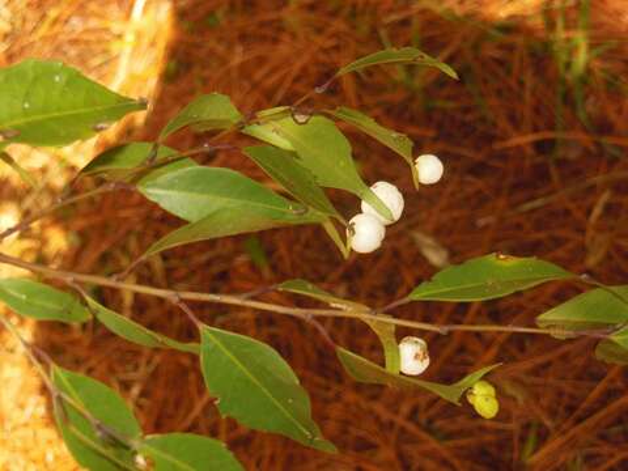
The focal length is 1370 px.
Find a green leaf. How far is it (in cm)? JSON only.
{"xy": [219, 195], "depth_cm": 32.3}
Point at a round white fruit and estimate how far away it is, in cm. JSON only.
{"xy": [386, 199], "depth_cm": 33.8}
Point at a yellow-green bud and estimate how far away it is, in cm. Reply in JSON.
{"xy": [483, 399], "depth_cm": 31.4}
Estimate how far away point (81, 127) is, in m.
0.300
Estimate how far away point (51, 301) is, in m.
0.346
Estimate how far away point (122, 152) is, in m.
0.342
